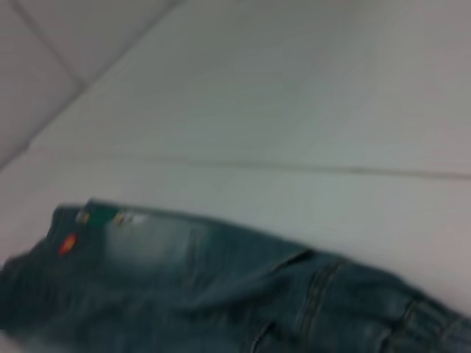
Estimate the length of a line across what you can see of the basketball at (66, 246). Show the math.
Actual size ≈ 3.0 cm
Edge pixels: (61, 254), (75, 233)
Size in the image = √((75 - 61)² + (254 - 233)²) = 25 px
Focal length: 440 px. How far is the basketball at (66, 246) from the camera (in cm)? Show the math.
Distance from the camera = focal length × actual size / size in the image = 440 × 3.0 / 25 = 52.8 cm
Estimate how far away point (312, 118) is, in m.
0.535
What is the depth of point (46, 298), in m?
0.501
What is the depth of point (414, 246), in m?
0.353
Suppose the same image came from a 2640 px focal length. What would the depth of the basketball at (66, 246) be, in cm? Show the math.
Distance from the camera = focal length × actual size / size in the image = 2640 × 3.0 / 25 = 316.8 cm
